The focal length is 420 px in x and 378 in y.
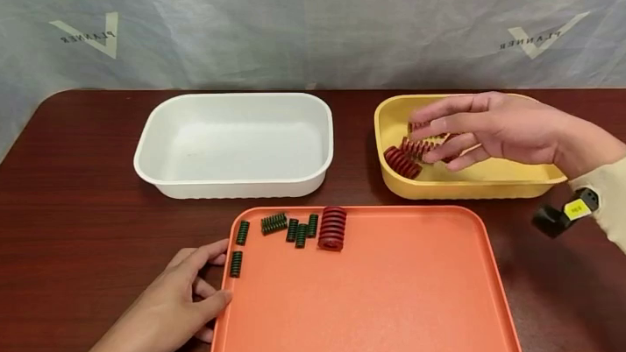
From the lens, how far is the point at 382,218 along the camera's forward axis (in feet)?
1.710

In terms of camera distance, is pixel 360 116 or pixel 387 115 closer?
pixel 387 115

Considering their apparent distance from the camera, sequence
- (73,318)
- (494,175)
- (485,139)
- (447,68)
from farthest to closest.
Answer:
(447,68), (494,175), (73,318), (485,139)

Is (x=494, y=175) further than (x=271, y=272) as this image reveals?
Yes

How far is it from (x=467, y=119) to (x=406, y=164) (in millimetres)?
164

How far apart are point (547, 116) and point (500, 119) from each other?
4.0 centimetres

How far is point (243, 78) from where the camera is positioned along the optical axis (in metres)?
0.649

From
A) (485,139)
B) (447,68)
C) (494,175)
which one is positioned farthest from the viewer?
(447,68)

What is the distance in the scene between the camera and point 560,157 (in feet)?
1.221

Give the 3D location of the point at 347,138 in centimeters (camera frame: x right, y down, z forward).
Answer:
(5.2, -6.3, 61.7)

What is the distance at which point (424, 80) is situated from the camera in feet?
2.134

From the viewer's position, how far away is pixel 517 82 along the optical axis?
65.0 centimetres

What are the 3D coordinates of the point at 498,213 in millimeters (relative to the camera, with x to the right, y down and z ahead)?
(233, 52, 523)

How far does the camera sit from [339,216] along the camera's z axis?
1.660 feet

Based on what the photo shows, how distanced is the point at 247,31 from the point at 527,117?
1.244ft

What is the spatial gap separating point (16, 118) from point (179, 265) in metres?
0.401

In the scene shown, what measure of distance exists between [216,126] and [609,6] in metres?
0.564

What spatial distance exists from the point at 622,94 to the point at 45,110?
0.939m

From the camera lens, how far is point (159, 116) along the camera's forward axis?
1.833 ft

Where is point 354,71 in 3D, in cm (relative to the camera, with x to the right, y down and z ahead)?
(6.4, -17.8, 61.7)

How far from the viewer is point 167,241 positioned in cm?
52.4

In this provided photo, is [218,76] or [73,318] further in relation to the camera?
[218,76]

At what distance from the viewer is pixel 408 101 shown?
1.844ft
